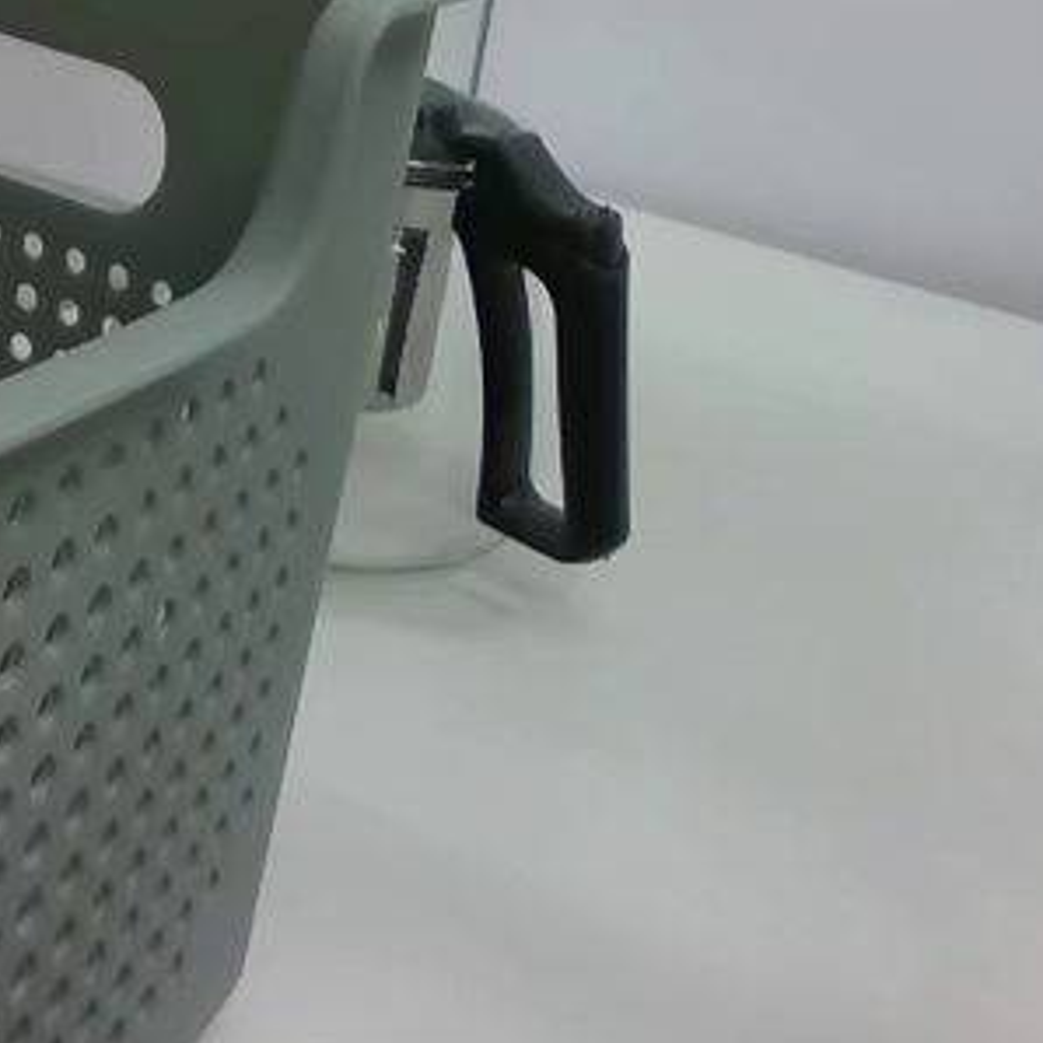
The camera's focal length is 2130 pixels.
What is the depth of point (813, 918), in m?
0.46
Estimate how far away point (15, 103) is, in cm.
66.7
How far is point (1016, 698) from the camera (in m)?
0.57
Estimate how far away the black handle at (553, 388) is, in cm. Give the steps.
Physical size ≈ 11.5 cm
Opposite edges: (513, 122), (580, 562)
Size in pixels = √((580 - 513)² + (562 - 122)²) = 445 px
Distance = focal length × physical size / size in pixels = 2130 × 11.5 / 445 = 55.0 cm
